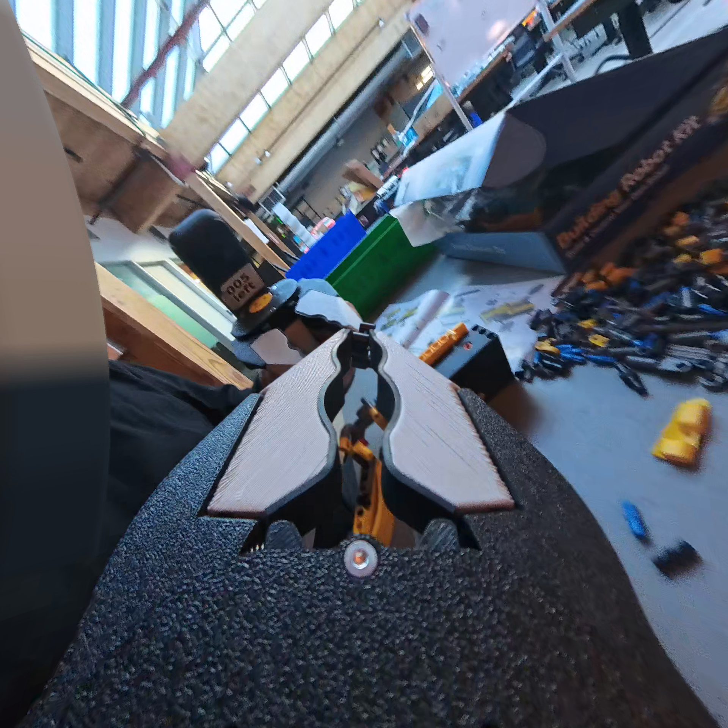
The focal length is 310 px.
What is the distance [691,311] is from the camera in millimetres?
188

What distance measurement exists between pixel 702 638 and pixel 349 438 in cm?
18.3

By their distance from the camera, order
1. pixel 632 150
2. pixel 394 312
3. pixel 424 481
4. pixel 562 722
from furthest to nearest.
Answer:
1. pixel 394 312
2. pixel 632 150
3. pixel 424 481
4. pixel 562 722

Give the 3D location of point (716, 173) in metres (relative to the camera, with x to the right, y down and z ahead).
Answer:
(0.293, -0.159, 0.255)

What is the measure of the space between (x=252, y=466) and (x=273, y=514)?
0.046 ft

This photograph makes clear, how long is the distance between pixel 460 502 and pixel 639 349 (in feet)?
0.668

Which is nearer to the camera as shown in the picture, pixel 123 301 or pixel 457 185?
pixel 457 185

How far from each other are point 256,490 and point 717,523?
18.6 centimetres

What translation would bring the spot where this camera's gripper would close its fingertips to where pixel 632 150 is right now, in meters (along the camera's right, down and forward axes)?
(0.226, -0.166, 0.104)

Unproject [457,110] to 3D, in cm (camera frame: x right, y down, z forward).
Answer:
(76.1, -206.8, 248.8)

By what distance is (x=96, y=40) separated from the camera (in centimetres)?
392.3

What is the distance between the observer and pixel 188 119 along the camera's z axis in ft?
14.419

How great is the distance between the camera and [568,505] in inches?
2.54

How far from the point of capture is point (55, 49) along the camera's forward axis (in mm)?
3430

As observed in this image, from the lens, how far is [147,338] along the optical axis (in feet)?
2.848

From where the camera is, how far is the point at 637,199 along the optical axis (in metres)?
0.276

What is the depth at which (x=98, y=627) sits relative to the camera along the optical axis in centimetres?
4.7

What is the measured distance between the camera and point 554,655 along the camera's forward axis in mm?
42

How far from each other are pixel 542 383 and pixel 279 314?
21.9cm

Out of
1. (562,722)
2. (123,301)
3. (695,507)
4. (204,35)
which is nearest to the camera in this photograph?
(562,722)

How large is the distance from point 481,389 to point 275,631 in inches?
9.13

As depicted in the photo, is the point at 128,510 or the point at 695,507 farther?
the point at 128,510

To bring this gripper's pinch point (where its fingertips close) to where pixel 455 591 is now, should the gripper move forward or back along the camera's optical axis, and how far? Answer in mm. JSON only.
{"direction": "back", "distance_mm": 105}

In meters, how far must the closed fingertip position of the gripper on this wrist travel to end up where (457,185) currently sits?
0.240

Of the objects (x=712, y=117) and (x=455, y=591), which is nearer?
(x=455, y=591)

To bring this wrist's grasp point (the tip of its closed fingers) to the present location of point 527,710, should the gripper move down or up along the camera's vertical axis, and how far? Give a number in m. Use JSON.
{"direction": "down", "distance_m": 0.056}

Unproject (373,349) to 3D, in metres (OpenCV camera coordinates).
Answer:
(0.004, -0.006, 0.129)
